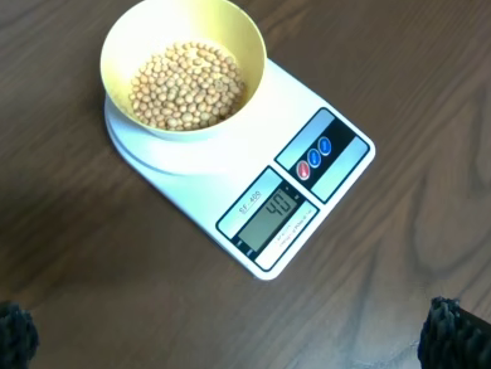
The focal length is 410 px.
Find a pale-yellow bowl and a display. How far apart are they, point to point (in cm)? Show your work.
Pale-yellow bowl: pixel (179, 15), depth ≈ 32.5 cm
Display: pixel (271, 215), depth ≈ 32.4 cm
Offset in the image plane ≈ 17.5 cm
Depth offset = 32.5 − 32.4 = 0.1 cm
Total distance = √(offset in the image plane² + depth offset²) = √(17.5² + 0.1²) = 17.5 cm
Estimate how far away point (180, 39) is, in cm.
34.1
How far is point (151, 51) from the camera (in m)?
0.33
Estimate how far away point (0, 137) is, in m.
0.36
